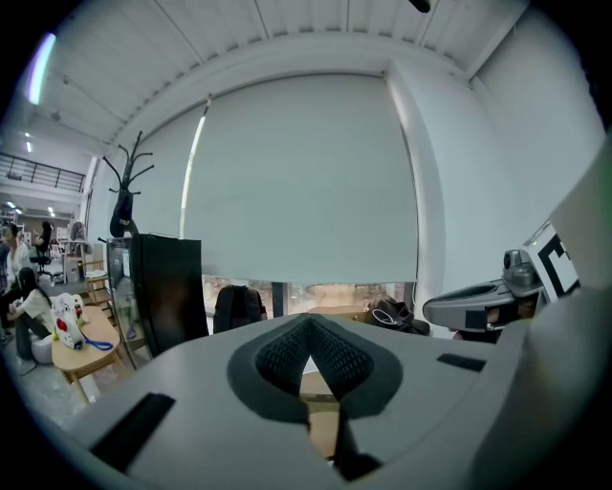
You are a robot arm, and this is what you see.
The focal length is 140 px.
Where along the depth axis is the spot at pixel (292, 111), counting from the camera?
86.4 cm.

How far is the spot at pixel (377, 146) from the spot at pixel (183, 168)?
156.4 cm.

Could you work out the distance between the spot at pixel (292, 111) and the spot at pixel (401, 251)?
126.0 cm.

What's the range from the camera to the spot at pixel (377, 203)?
81.4 cm.

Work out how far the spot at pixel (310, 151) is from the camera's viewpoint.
84.9 cm.

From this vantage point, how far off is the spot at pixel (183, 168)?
93.9 cm.

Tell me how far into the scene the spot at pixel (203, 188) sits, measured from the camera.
91.4 cm.

